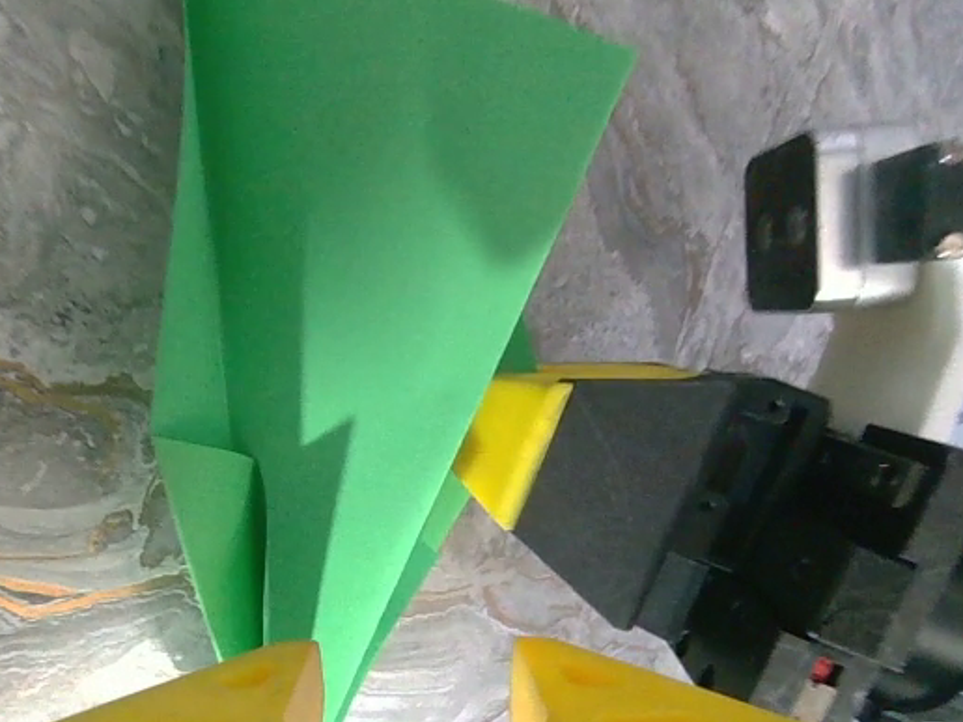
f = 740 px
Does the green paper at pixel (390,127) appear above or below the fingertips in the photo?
above

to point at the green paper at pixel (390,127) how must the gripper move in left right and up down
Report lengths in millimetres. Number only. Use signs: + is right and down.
[-4, -61]

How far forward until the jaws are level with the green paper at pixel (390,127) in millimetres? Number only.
55

